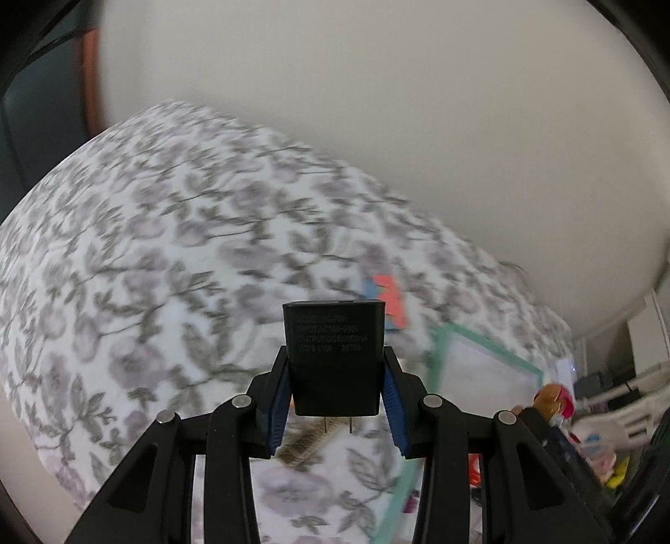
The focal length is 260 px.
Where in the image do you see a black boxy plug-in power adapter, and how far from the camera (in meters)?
[334, 358], 0.102 meters

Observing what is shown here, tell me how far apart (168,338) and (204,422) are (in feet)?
0.66

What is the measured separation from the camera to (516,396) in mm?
303

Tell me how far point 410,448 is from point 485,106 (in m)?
0.47

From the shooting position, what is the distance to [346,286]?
1.040ft

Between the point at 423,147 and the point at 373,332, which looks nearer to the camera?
the point at 373,332

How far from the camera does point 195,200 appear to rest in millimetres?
320

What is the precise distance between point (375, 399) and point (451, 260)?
36.0cm

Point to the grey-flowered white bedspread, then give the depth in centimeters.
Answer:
[138, 268], 24.7 centimeters

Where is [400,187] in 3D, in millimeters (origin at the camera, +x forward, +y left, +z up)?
(468, -132, 197)

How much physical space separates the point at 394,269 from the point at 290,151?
296 mm

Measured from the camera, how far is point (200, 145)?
0.38 m

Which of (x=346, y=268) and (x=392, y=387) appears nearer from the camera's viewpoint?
(x=392, y=387)

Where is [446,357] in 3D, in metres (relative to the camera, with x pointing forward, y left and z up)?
(0.304, -0.147, -0.091)

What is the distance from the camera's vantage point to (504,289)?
413 millimetres

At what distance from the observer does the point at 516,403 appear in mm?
297

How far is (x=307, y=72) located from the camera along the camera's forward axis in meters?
0.36

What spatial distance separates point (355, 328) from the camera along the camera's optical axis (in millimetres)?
102

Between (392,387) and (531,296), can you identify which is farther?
(531,296)
